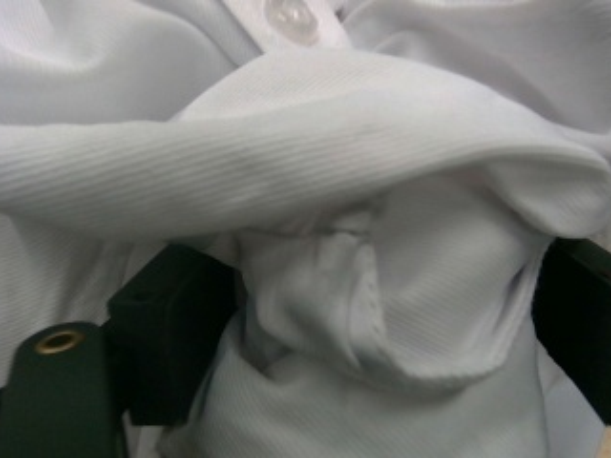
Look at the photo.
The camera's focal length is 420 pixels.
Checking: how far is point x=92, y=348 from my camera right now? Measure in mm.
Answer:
about 63 mm
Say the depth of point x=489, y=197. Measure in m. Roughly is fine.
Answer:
about 0.07 m
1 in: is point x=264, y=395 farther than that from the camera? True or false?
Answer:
true
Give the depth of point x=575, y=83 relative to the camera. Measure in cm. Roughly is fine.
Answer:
about 7 cm
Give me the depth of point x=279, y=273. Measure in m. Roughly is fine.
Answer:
about 0.07 m
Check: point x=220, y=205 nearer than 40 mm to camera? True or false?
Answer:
false
